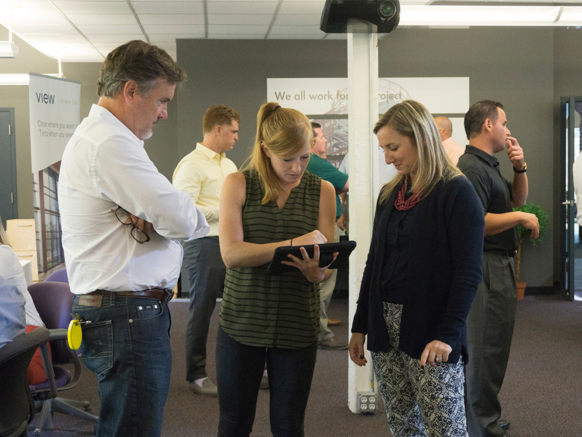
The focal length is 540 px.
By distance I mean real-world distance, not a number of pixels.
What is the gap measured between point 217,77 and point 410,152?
5.16 m

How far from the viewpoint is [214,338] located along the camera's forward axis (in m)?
4.89

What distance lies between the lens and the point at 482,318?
251cm

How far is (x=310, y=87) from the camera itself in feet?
21.3

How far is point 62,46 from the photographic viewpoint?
685cm

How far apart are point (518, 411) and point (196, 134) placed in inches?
182

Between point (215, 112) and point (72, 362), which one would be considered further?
point (215, 112)

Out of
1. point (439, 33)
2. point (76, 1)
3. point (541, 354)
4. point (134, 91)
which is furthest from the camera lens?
point (439, 33)

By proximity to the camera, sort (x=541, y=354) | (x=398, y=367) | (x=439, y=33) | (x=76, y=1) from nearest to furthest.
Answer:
1. (x=398, y=367)
2. (x=541, y=354)
3. (x=76, y=1)
4. (x=439, y=33)

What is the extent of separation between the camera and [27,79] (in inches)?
242

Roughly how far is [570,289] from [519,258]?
0.67 m

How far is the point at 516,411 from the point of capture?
10.4ft

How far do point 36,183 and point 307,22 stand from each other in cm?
332

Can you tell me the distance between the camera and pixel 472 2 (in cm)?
462

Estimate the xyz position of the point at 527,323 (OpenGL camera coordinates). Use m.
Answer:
(2.30, -1.02, -5.33)

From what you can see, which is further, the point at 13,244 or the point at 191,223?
the point at 13,244

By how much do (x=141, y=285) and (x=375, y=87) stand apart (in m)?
1.98

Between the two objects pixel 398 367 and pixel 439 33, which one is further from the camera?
pixel 439 33

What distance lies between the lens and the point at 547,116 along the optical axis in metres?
6.60

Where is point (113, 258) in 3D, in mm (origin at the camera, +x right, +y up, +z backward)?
(-480, -107, -1458)

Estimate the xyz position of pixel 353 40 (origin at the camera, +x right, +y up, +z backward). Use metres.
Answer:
(0.34, 0.97, -2.98)

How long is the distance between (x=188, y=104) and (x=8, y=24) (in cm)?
207

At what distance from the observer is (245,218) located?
5.65ft
